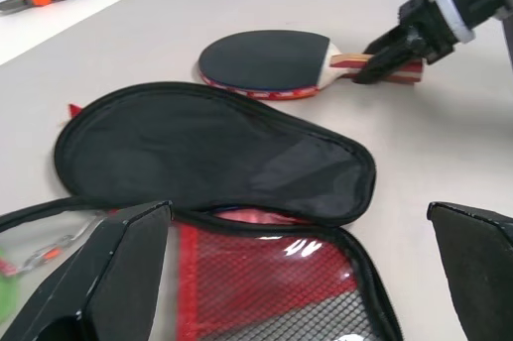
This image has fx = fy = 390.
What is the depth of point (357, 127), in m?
0.369
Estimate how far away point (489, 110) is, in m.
0.382
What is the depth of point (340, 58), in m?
0.434
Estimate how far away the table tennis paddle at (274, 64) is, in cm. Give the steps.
Real span ≈ 18.7 cm
Edge pixels: (198, 64), (363, 64)
Span in pixels = 363 - 198 = 165 px
Distance from the camera = focal length * real span / span in pixels = 390 * 18.7 / 165 = 44.2 cm
